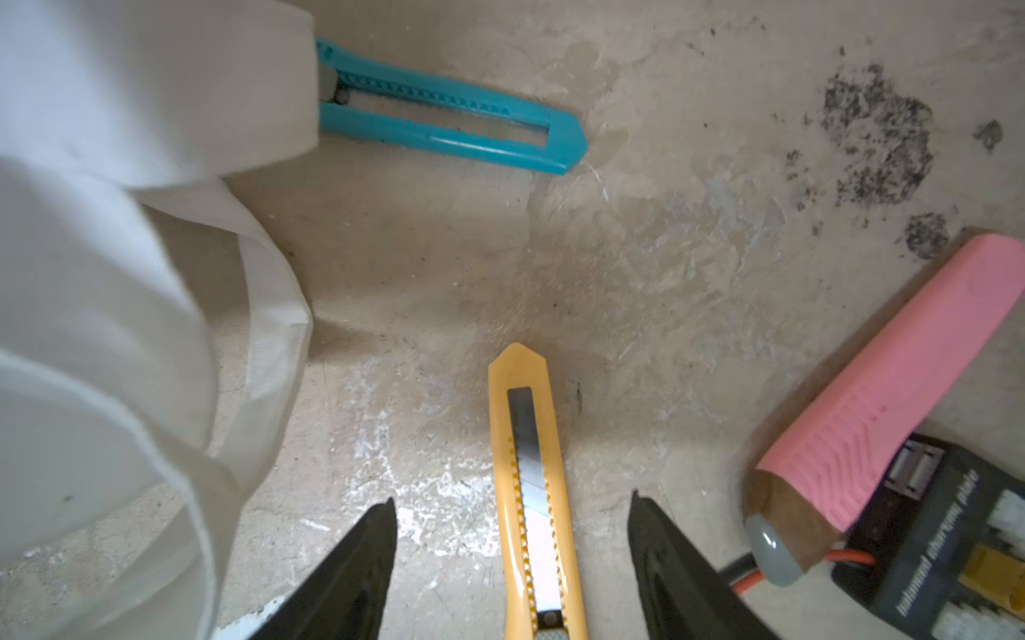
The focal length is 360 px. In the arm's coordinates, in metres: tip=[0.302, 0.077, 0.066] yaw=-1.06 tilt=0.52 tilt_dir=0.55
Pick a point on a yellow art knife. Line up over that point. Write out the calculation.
Yellow art knife: at (527, 421)
Going straight down, the gripper lands at: (514, 467)
Offset right in the image ≈ 0.006 m
Offset up in the image ≈ 0.016 m
Image right, in the arm's axes = (cos(yaw), sin(yaw)) = (cos(-1.06), sin(-1.06)) = (0.489, -0.872)
Image up, in the arm's axes = (-sin(yaw), cos(yaw)) = (0.872, 0.489)
Move = offset right × image right + offset up × image up = 0.006 × (0.489, -0.872) + 0.016 × (0.872, 0.489) = (0.017, 0.003) m
Goal = tip + move = (0.302, 0.077) + (0.017, 0.003) = (0.319, 0.080) m
Distance to move = √(0.017² + 0.003²) = 0.017 m
Lined up before the move (within 0.02 m)? 0.017 < 0.02, so yes
